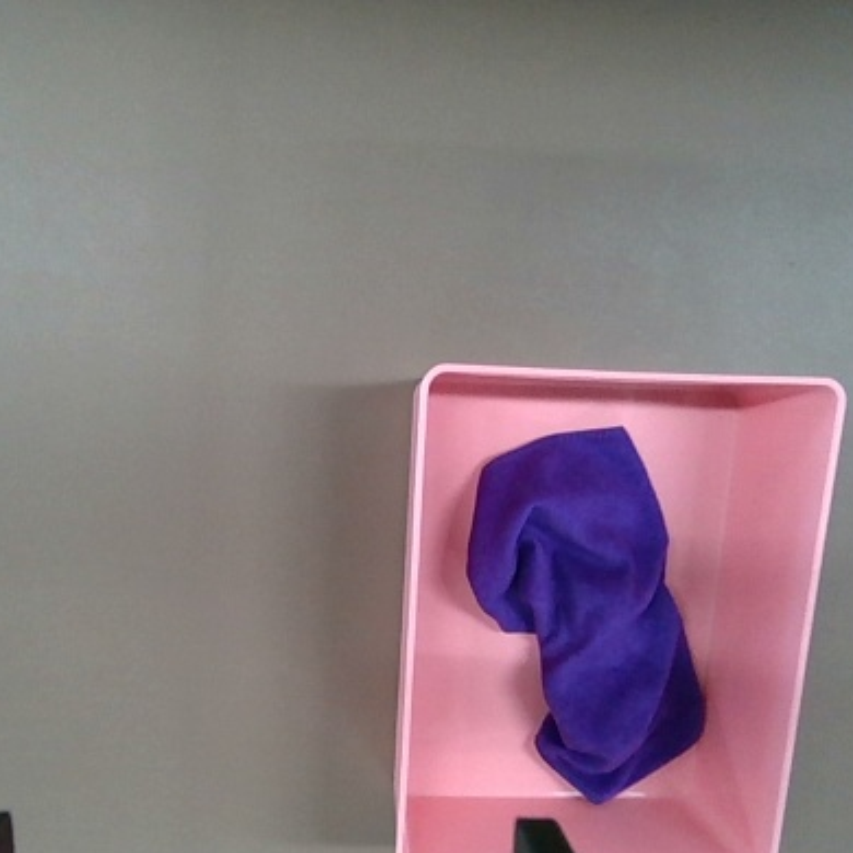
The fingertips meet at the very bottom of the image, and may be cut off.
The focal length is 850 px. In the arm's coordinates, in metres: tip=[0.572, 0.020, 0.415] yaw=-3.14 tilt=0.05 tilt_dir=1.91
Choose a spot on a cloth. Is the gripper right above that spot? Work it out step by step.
Cloth: pixel (569, 536)
Spot straight below the gripper: (296, 515)
Offset right in the picture ≈ 0.180 m
Offset up in the picture ≈ -0.012 m
Picture right, in the arm's axes = (cos(yaw), sin(yaw)) = (cos(-3.14), sin(-3.14)) = (-1.000, -0.002)
Picture up, in the arm's axes = (-sin(yaw), cos(yaw)) = (0.002, -1.000)
Move = offset right * picture right + offset up * picture up = 0.180 * (-1.000, -0.002) + (-0.012) * (0.002, -1.000) = (-0.180, 0.012) m
New position = tip + move = (0.572, 0.020) + (-0.180, 0.012) = (0.392, 0.032) m
Length of the move = sqrt((-0.180)^2 + 0.012^2) = 0.180 m
Lined up (within 0.02 m)? 0.180 >= 0.02, so no
